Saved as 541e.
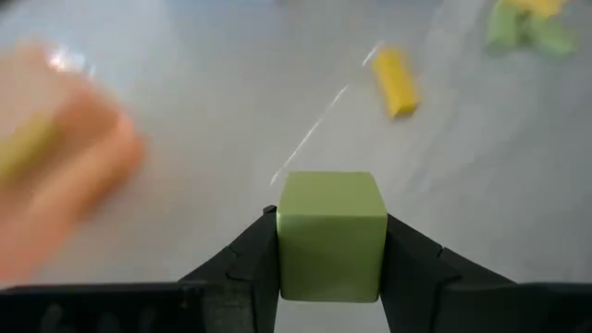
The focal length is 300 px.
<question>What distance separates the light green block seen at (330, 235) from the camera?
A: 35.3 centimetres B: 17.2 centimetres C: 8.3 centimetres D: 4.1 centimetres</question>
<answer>C</answer>
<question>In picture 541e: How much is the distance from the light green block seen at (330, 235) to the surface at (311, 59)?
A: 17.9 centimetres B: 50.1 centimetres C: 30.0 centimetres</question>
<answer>C</answer>
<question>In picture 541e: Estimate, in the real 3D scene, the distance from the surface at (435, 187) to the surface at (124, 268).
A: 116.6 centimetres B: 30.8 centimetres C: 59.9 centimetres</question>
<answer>B</answer>
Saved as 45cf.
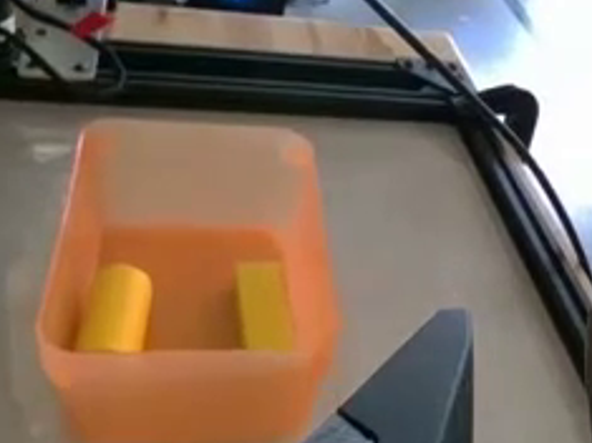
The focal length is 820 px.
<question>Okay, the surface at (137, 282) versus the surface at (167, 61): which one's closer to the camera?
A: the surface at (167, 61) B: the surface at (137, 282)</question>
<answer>B</answer>
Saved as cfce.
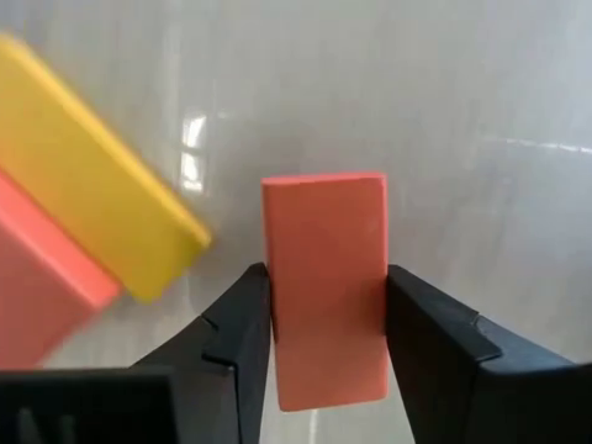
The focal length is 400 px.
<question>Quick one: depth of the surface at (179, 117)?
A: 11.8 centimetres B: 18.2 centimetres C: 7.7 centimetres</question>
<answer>A</answer>
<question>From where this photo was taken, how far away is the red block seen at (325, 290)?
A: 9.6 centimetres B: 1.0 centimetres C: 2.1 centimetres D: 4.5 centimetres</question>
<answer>A</answer>
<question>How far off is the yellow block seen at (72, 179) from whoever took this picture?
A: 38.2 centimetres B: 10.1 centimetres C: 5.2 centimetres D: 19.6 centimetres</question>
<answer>B</answer>
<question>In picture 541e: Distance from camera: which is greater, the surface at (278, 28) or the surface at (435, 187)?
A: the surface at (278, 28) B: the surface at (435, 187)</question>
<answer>A</answer>
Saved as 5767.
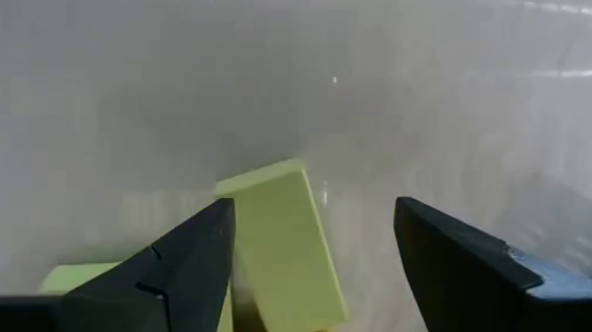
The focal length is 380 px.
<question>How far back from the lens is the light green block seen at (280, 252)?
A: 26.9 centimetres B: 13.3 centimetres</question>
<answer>B</answer>
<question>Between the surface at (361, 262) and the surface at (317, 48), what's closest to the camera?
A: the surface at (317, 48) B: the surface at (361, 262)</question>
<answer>A</answer>
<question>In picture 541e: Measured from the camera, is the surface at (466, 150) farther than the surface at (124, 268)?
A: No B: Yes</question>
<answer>B</answer>
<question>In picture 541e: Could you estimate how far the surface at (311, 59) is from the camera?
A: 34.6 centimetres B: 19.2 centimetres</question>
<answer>A</answer>
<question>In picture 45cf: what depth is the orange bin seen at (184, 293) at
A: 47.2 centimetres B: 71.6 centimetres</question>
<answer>A</answer>
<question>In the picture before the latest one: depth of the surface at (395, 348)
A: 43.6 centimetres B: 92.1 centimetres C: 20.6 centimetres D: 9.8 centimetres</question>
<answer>D</answer>
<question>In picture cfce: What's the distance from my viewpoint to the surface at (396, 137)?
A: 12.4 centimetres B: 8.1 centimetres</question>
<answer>A</answer>
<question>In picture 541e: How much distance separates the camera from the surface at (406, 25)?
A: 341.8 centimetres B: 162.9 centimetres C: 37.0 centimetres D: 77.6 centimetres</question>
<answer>C</answer>
